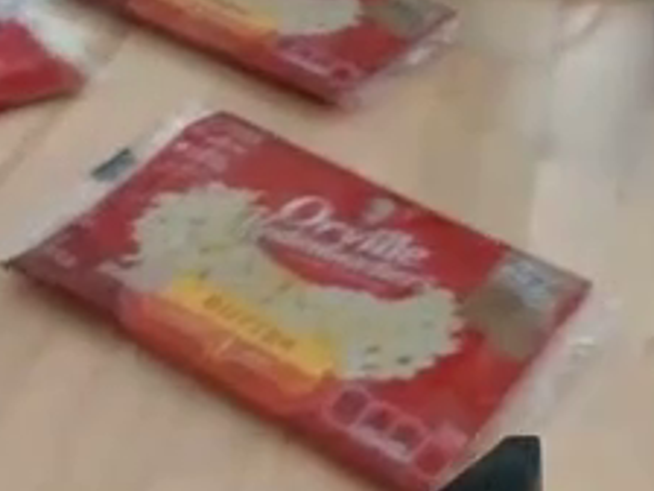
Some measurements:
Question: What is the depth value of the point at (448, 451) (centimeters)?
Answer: approximately 27.0 cm

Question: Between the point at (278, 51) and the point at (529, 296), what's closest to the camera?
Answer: the point at (529, 296)

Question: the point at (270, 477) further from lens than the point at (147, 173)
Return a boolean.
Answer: false

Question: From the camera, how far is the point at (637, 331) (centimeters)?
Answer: approximately 32.2 cm

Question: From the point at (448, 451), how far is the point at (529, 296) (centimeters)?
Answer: approximately 7.0 cm

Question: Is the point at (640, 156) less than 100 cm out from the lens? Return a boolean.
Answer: true

